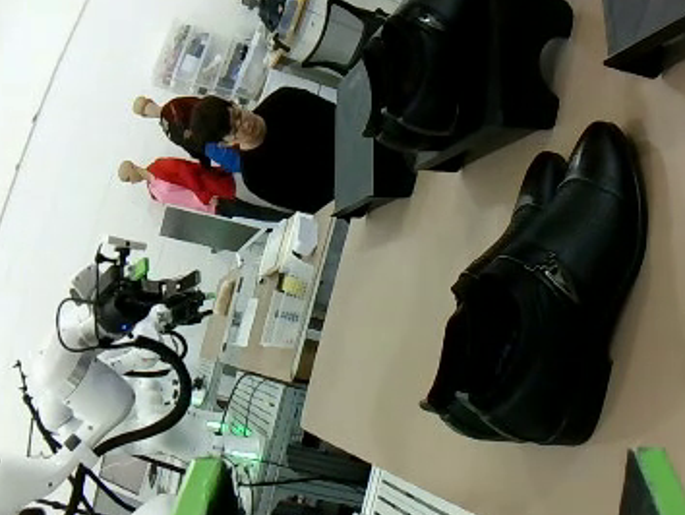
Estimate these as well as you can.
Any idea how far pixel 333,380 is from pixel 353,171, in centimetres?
35.3 cm.

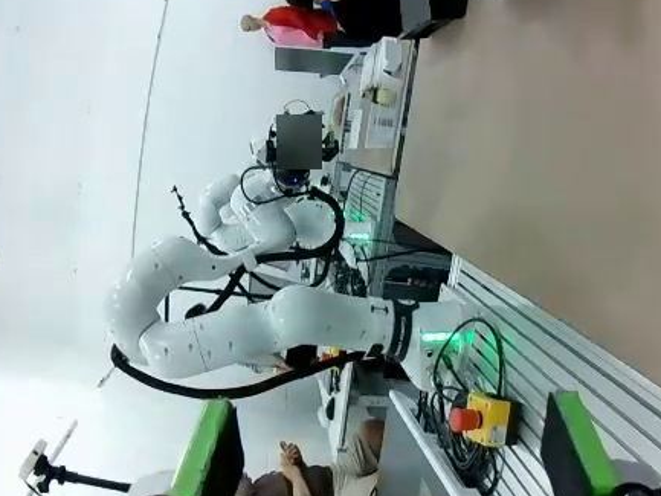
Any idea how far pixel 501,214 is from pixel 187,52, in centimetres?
466.7 cm.

